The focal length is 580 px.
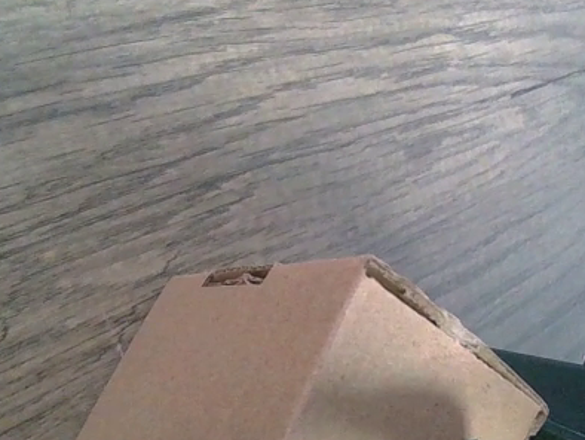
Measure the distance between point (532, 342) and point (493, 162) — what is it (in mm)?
81

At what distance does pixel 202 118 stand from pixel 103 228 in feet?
0.149

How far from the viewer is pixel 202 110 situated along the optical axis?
0.178m

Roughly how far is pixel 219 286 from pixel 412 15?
0.490 feet

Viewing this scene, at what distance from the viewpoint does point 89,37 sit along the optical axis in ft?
0.531

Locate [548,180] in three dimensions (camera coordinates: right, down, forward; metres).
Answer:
(0.119, -0.018, 0.271)

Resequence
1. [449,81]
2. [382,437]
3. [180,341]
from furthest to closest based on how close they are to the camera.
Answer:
[449,81] > [180,341] > [382,437]

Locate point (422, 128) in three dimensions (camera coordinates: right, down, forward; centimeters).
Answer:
(5.0, -3.5, 22.8)

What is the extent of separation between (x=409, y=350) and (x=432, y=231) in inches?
5.47

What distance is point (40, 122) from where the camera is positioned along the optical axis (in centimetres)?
15.2

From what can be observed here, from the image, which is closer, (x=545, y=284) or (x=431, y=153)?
(x=431, y=153)

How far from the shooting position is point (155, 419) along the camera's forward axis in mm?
118

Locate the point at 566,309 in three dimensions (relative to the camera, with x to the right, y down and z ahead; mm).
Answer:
(129, 42, 270)

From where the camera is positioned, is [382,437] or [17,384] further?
[17,384]

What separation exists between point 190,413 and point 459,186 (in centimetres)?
16.4

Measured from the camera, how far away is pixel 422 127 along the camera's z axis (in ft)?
0.749

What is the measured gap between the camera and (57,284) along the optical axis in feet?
0.492

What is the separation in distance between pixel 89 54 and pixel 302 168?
0.240ft

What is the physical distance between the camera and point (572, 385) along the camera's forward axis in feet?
0.402

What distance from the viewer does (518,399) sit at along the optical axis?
104mm

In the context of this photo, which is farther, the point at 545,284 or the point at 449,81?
the point at 545,284

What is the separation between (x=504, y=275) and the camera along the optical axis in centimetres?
24.7

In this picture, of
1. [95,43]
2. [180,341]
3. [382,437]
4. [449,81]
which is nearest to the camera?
[382,437]
